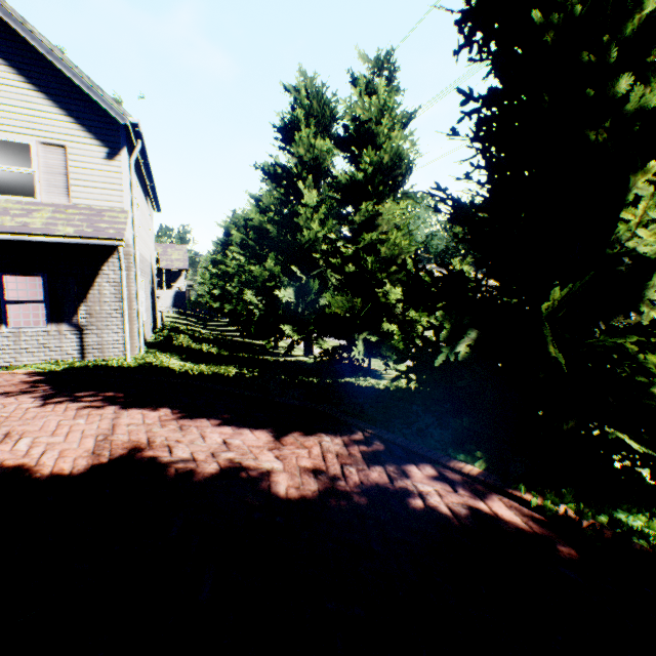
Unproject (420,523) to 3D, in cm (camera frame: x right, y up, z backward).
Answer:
(80, -169, -284)

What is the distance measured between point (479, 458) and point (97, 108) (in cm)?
1256

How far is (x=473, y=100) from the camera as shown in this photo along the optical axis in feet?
16.3

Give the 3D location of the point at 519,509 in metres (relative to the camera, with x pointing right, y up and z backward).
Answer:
(1.79, -1.70, -3.07)

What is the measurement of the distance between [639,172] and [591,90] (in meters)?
0.95

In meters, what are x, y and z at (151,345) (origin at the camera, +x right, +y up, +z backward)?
(-6.37, -0.65, -11.81)

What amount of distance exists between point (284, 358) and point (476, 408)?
29.5 feet

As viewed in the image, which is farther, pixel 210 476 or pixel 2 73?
pixel 2 73

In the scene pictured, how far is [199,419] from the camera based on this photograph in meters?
4.75

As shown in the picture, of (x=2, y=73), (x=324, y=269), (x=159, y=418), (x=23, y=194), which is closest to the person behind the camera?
(x=159, y=418)

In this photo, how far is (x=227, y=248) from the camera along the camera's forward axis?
34.0 meters

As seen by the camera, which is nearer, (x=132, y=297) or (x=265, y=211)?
(x=132, y=297)

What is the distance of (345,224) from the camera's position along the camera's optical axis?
31.4 ft

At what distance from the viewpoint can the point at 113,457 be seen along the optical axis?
11.9 feet

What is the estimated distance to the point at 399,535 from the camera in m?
2.69

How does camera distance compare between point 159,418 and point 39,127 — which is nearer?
point 159,418

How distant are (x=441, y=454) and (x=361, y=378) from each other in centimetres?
511

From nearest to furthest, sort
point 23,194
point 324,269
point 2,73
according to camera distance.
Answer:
1. point 2,73
2. point 324,269
3. point 23,194

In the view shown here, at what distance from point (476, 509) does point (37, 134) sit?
12819mm

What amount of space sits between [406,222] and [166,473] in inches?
308

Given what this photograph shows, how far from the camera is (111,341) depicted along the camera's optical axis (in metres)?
9.93

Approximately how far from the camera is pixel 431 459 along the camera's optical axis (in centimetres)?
379

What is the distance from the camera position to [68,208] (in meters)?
9.05
